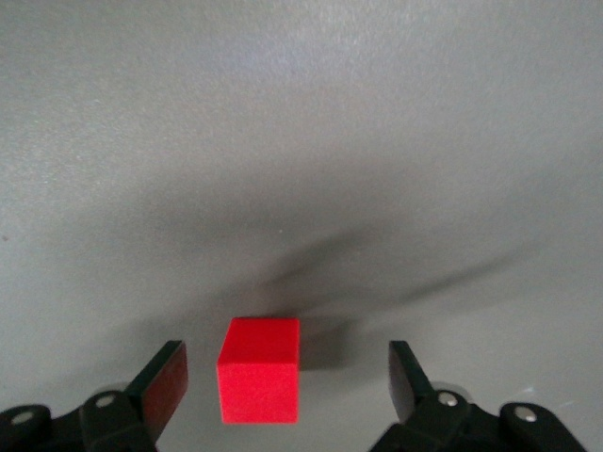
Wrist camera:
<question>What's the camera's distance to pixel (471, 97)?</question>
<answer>15.0 cm</answer>
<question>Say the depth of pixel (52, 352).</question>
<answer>19.2 cm</answer>
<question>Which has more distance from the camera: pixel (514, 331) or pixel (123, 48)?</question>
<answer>pixel (514, 331)</answer>
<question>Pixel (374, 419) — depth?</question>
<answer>20.5 cm</answer>
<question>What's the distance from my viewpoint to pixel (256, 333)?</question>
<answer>17.2 cm</answer>
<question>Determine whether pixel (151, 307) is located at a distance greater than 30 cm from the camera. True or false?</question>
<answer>false</answer>
